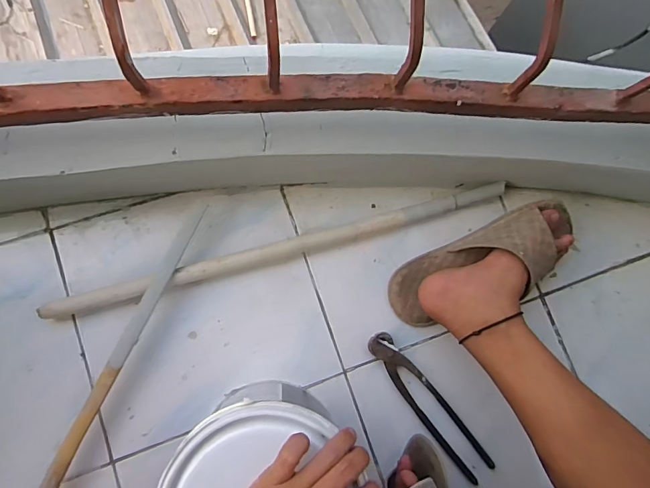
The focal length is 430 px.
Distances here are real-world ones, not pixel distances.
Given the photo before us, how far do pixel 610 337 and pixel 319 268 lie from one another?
1.439 ft

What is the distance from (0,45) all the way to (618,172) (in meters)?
2.136

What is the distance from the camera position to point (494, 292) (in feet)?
1.664

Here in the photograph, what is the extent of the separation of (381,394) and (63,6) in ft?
6.531

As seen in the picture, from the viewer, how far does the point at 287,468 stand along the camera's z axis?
0.327 metres

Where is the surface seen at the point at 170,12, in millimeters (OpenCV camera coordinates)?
(-631, -946, 1752)

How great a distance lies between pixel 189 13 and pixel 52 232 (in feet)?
5.077

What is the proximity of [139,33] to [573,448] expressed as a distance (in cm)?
194.9

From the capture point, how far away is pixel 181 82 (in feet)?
1.419

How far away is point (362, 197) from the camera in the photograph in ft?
1.994

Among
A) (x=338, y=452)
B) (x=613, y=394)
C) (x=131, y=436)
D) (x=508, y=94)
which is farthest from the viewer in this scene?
(x=613, y=394)

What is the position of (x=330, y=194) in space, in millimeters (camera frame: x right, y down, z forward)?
(8, -69, 603)

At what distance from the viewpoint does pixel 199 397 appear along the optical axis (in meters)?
0.551

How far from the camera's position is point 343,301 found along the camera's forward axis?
0.581 metres

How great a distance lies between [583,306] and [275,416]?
0.490 m

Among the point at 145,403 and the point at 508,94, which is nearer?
the point at 508,94

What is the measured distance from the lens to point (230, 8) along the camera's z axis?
1772 mm

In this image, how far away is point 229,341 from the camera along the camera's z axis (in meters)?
0.561

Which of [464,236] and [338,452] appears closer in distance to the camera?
[338,452]

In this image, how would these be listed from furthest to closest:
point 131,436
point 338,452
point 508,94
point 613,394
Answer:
point 613,394 > point 131,436 > point 508,94 > point 338,452

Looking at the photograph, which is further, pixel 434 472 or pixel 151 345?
pixel 151 345

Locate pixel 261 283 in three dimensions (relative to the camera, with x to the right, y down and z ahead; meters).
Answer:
(-0.084, 0.053, 0.567)

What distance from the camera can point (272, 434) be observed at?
0.368m
